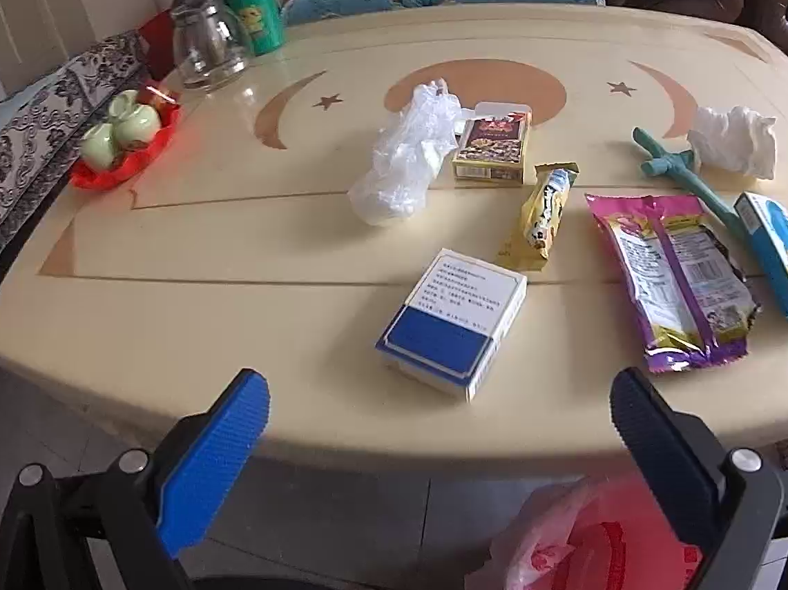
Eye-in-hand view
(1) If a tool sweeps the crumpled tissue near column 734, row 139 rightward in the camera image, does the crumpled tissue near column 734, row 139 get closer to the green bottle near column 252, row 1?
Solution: No.
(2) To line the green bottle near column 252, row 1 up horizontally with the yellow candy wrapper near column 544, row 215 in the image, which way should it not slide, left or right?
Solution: Left.
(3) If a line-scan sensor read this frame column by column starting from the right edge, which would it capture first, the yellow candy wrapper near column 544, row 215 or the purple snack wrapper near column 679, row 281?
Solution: The purple snack wrapper.
